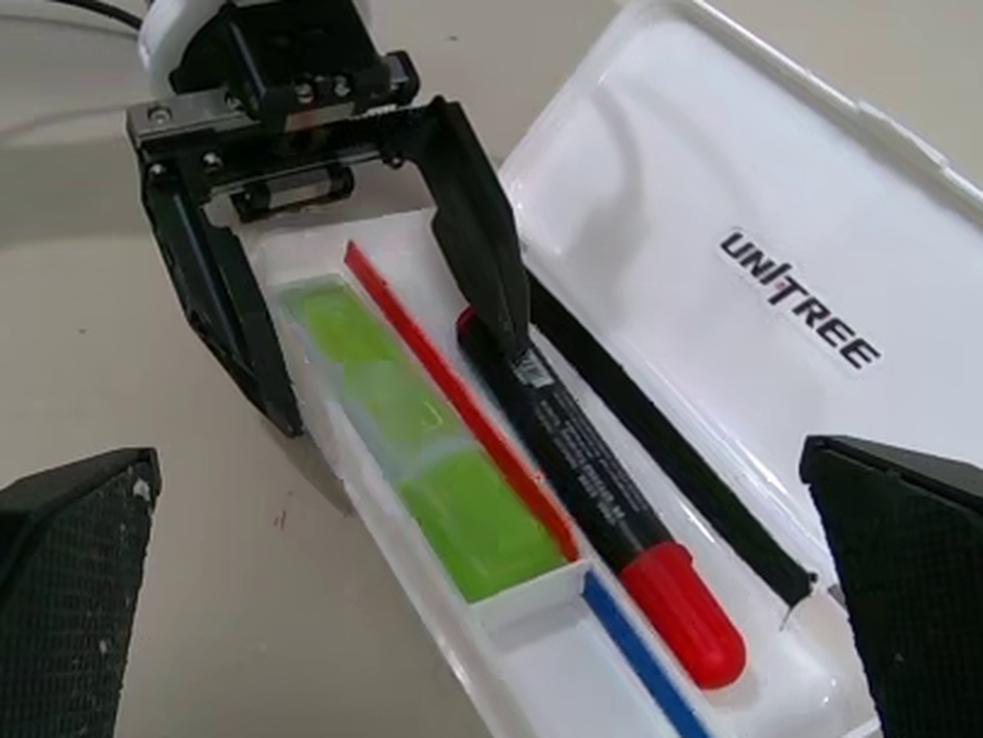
Question: What's the camera depth reading for the red marker? I need it in cm. No need to be exact.
Answer: around 25 centimeters

Question: Can you tell how far the green highlighter is from the camera? I need it in cm. No need to be exact.
Answer: around 23 centimeters

Question: Edge to edge, how wide is the red marker? I need it in cm. No need to be exact.
Answer: around 2 centimeters

